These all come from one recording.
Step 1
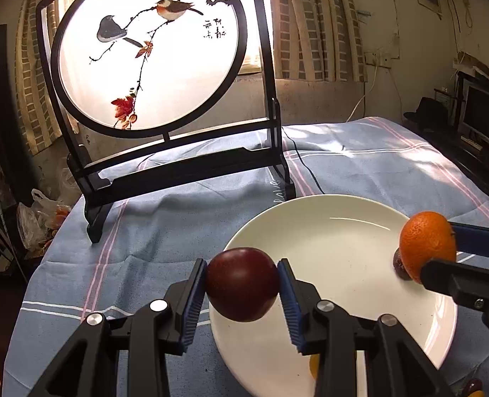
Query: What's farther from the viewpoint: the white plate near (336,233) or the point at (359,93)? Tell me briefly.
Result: That would be the point at (359,93).
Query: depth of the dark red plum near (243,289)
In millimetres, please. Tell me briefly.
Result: About 98 millimeters from the camera.
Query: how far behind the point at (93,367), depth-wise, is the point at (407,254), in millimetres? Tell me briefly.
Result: The point at (407,254) is 53 millimeters farther back.
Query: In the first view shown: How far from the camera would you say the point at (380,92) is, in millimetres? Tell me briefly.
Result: The depth is 906 millimeters.
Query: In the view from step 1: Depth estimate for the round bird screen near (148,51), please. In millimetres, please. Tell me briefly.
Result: It's roughly 236 millimeters from the lens.
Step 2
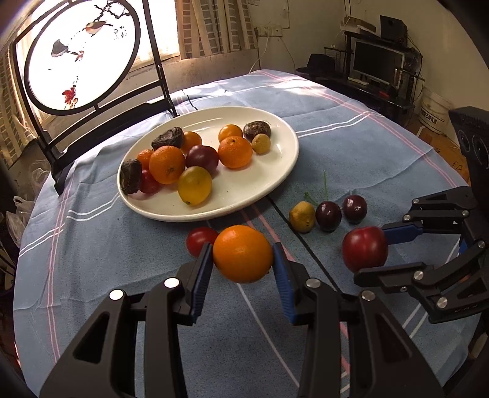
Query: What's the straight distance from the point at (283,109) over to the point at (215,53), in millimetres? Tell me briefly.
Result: Looks like 659 millimeters.
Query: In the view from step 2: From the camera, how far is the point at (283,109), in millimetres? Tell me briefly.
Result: I'd estimate 375 millimeters.
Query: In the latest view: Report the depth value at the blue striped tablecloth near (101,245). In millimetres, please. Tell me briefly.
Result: I'd estimate 183 millimeters.
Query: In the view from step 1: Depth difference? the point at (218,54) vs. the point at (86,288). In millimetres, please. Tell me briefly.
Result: Looks like 44 millimeters.
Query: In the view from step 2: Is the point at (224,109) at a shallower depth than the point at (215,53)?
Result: yes
